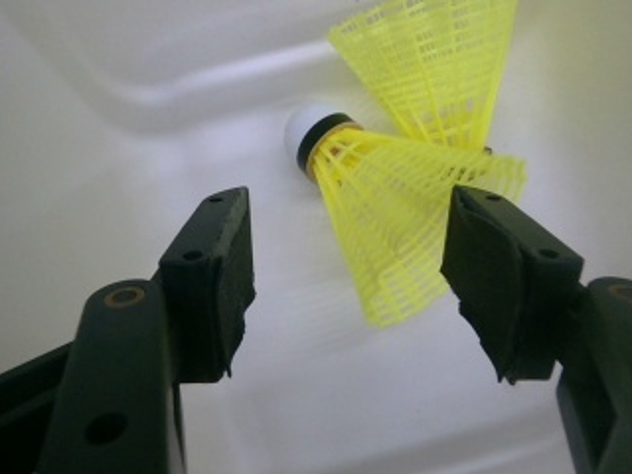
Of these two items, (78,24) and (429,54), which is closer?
(429,54)

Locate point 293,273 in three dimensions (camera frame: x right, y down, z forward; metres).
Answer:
(-0.009, 0.015, 0.177)

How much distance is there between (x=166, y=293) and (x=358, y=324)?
113 millimetres

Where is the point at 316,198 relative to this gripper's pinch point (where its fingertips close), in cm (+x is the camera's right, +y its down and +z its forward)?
(-0.5, -1.1, 6.9)

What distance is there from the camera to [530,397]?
18.0 centimetres

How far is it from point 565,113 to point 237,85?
14.0 centimetres

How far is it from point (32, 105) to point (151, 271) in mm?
85

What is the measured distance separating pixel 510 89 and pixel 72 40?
184 millimetres

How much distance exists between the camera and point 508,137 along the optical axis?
17.8 centimetres

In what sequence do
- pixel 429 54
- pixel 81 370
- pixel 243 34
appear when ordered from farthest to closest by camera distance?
pixel 243 34 > pixel 429 54 > pixel 81 370

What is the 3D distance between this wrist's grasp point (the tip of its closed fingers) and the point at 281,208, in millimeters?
72

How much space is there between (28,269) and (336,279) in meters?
0.129

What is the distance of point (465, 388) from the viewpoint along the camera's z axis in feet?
0.590

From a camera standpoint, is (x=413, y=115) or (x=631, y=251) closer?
(x=413, y=115)

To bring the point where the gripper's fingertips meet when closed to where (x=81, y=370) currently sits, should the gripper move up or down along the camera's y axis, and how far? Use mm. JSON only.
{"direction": "down", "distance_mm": 23}

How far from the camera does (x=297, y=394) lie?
7.02 inches

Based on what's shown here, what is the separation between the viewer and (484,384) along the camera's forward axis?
0.180 meters

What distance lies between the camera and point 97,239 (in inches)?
7.05

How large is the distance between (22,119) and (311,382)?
16.2 centimetres

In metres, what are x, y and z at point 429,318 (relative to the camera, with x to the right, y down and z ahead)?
(0.048, 0.034, 0.179)

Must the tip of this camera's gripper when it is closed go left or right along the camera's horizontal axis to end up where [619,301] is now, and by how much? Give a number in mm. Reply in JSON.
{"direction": "right", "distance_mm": 46}

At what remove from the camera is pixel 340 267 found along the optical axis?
178mm

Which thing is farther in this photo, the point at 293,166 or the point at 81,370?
the point at 293,166

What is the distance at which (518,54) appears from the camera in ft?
0.596

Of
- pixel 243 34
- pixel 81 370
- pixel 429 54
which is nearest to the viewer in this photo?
pixel 81 370

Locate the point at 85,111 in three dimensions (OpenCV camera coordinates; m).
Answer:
(-0.095, -0.052, 0.177)

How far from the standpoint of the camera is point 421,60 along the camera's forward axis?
0.139 meters
